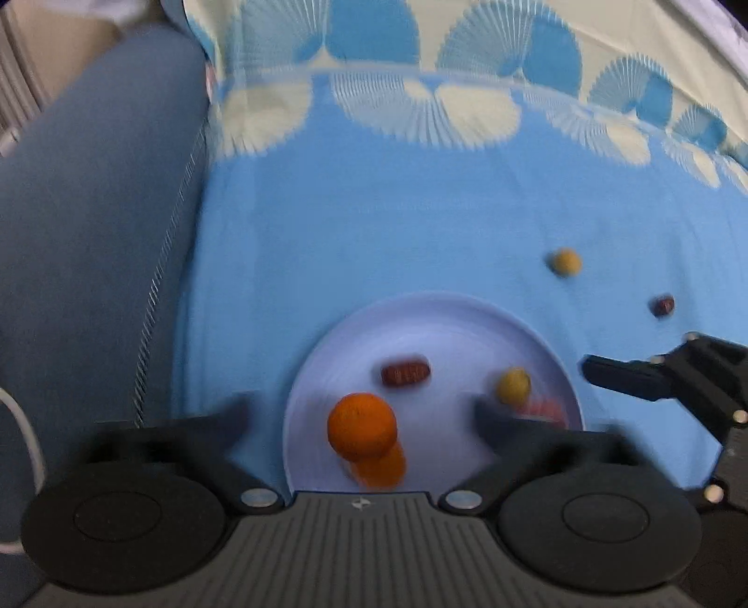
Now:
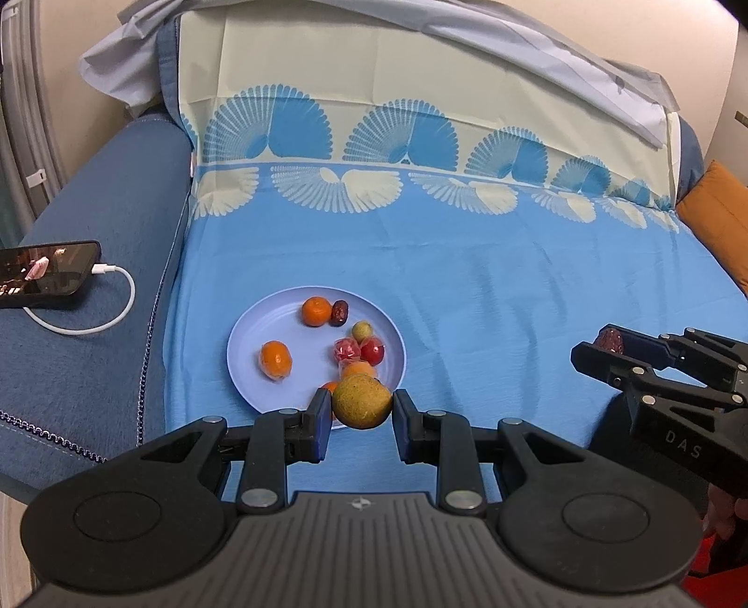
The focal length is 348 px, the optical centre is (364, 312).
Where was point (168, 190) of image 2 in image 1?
[160, 124]
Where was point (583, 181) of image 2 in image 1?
[702, 133]
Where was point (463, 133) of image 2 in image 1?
[588, 52]
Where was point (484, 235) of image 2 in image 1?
[632, 196]
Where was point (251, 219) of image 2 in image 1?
[306, 154]
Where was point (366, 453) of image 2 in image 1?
hidden
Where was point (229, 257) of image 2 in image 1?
[273, 224]
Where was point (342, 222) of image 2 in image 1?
[451, 161]
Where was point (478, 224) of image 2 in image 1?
[621, 178]
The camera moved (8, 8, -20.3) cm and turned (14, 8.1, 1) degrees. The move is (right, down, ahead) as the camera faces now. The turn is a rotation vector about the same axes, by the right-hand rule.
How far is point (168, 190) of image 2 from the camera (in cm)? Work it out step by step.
Same point in image 1: (160, 124)
Lens distortion: too large to triangulate
Depth by eye ≈ 44.5 cm
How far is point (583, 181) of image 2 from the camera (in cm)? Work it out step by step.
Same point in image 1: (702, 133)
Lens distortion: too large to triangulate
Depth by eye ≈ 86.4 cm
